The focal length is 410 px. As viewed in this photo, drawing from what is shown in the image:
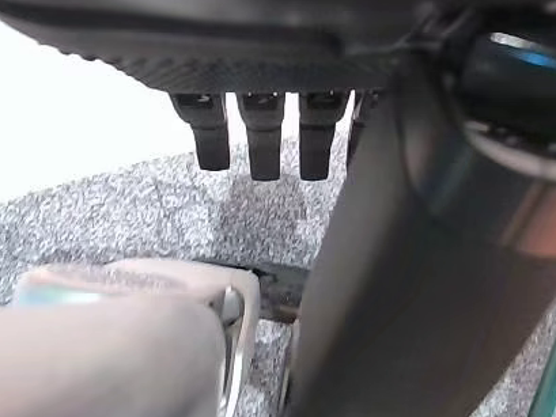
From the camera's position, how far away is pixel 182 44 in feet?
0.199

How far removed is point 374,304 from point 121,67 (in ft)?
0.200

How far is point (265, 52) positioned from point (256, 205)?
431mm

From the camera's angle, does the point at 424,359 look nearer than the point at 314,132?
Yes

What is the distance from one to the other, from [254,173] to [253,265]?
11.33 inches

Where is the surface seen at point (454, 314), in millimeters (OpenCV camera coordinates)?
(28, 17, 65)

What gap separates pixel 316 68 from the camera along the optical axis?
6.7 cm

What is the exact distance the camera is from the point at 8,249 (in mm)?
447

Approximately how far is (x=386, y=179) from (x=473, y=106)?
0.052 ft

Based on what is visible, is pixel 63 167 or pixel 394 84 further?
pixel 63 167

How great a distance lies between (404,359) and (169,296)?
61mm

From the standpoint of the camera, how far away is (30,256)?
1.478ft

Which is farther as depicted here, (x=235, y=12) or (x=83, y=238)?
(x=83, y=238)

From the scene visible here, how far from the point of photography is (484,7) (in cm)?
5.1

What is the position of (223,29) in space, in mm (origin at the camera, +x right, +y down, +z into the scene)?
(-7, -24, 55)

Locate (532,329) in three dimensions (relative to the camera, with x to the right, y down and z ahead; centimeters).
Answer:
(4.2, 2.0, 6.8)

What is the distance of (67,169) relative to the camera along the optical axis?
1.547ft

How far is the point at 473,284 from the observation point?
0.062 m

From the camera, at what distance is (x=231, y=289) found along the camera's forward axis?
0.603 ft

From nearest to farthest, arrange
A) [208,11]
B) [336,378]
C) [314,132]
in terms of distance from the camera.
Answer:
1. [208,11]
2. [336,378]
3. [314,132]

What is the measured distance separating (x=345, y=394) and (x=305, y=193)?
418 mm

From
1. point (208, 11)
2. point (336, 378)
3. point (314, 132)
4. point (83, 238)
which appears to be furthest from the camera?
point (83, 238)

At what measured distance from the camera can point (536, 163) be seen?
53 mm
